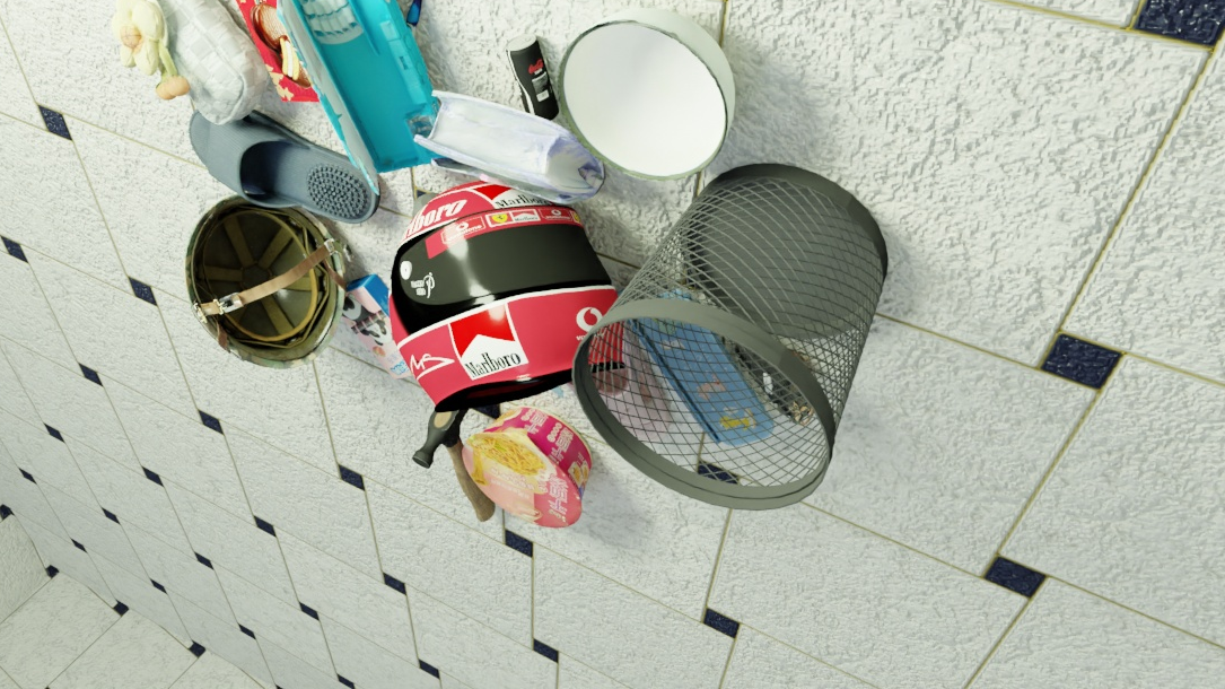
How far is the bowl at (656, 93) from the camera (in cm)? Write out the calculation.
Edge pixels: (558, 93), (735, 93)
Actual span ≈ 15.0 cm
Span in the image = 735 - 558 = 177 px
Focal length ≈ 1040 px
Depth = focal length × actual span / span in the image = 1040 × 15.0 / 177 = 88.1 cm
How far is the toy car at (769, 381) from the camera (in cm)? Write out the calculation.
Edge pixels: (741, 347), (802, 425)
Actual span ≈ 10.0 cm
Span in the image = √((802 - 741)² + (425 - 347)²) = 99 px
Depth = focal length × actual span / span in the image = 1040 × 10.0 / 99 = 105.1 cm
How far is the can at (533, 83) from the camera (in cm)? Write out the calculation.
Edge pixels: (522, 35), (548, 119)
Actual span ≈ 8.2 cm
Span in the image = √((548 - 522)² + (119 - 35)²) = 88 px
Depth = focal length × actual span / span in the image = 1040 × 8.2 / 88 = 96.9 cm
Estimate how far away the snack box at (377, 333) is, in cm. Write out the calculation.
Edge pixels: (369, 274), (398, 379)
Actual span ≈ 14.6 cm
Span in the image = √((398 - 369)² + (379 - 274)²) = 109 px
Depth = focal length × actual span / span in the image = 1040 × 14.6 / 109 = 139.3 cm
